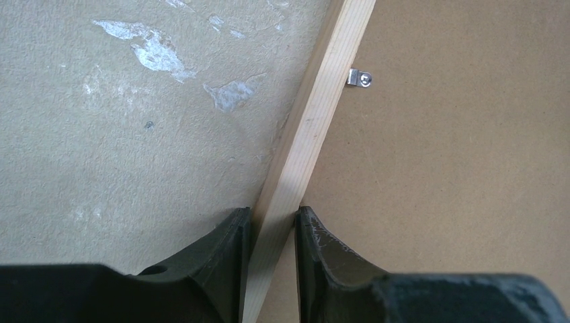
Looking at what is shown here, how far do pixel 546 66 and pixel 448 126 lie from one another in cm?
8.3

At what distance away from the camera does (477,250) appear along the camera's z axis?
198mm

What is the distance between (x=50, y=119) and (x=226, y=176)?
0.08 metres

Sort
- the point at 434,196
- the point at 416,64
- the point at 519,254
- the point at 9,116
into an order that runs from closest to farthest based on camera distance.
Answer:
1. the point at 9,116
2. the point at 416,64
3. the point at 434,196
4. the point at 519,254

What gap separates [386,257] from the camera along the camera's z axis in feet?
0.59

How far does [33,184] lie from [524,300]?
16.4 cm

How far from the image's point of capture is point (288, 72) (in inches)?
5.70

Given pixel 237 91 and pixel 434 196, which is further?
pixel 434 196

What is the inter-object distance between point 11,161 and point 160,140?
0.06m

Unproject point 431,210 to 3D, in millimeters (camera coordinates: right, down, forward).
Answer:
(90, 29, 182)

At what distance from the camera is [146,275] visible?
0.07 m

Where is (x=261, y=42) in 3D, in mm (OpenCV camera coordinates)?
(-14, -59, 138)

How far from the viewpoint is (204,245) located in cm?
9.3

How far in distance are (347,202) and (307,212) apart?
0.144 ft

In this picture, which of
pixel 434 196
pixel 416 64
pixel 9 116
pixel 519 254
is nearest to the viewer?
pixel 9 116

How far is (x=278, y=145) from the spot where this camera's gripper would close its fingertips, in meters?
0.04

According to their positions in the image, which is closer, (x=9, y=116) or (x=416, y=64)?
(x=9, y=116)

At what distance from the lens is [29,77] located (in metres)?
0.12

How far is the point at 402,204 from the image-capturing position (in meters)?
0.17

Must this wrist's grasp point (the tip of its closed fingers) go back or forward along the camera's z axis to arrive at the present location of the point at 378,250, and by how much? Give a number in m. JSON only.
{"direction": "forward", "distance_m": 0.028}

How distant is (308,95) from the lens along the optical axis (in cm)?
13.9

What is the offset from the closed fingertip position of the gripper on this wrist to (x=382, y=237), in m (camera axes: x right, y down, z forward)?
(0.064, 0.020, 0.027)

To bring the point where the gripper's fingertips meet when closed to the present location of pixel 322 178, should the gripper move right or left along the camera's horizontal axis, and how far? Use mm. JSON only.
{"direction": "right", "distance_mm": 26}

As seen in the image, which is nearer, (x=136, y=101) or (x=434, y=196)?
(x=136, y=101)

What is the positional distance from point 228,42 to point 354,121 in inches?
2.98

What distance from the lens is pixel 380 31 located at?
0.15 m

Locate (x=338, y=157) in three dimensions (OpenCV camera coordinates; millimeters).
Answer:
(27, -4, 159)
